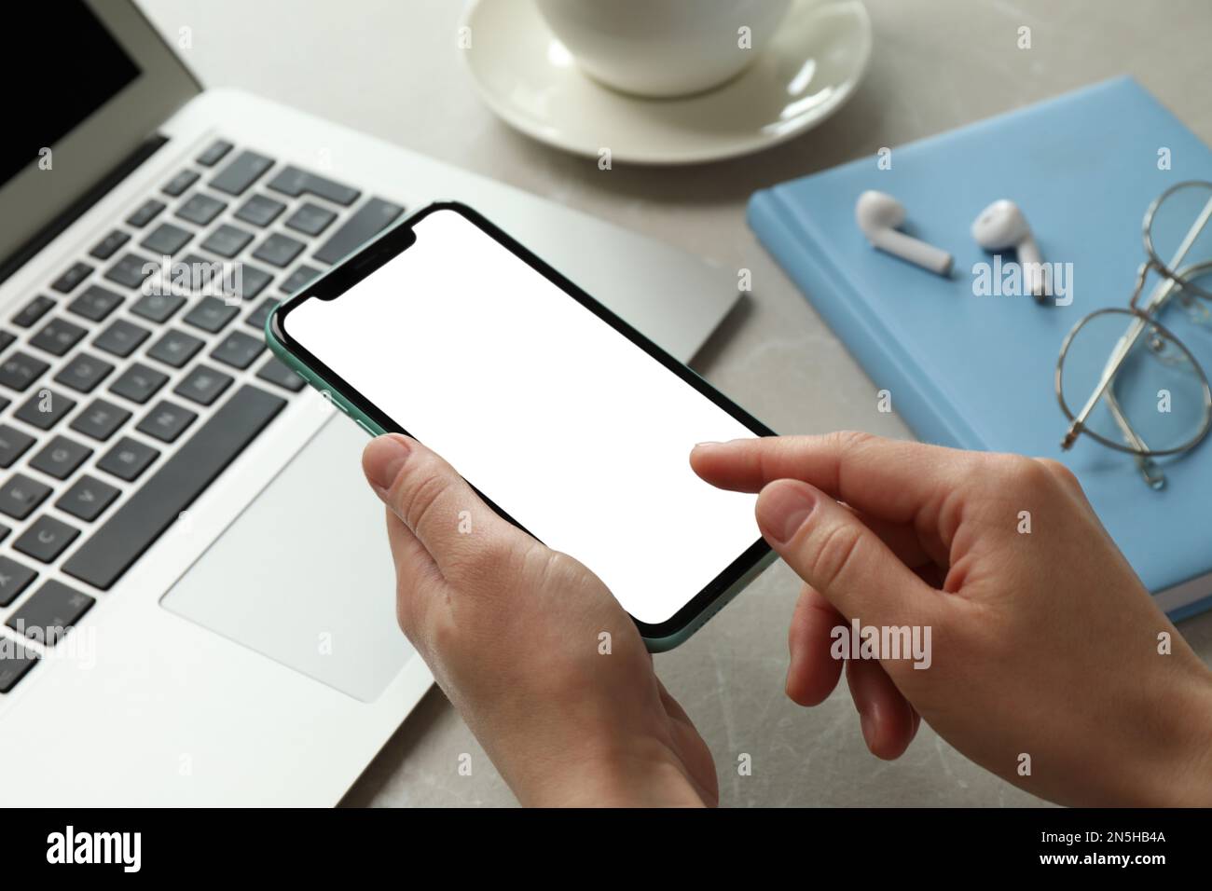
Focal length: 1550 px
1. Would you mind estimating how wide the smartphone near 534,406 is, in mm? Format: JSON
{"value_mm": 77}
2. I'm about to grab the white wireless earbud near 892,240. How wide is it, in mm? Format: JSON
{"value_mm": 16}
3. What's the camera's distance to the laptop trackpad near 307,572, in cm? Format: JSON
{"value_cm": 45}
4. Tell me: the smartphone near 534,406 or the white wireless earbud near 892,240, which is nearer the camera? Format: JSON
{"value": "smartphone"}
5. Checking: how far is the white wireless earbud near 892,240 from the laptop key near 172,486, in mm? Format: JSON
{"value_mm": 242}
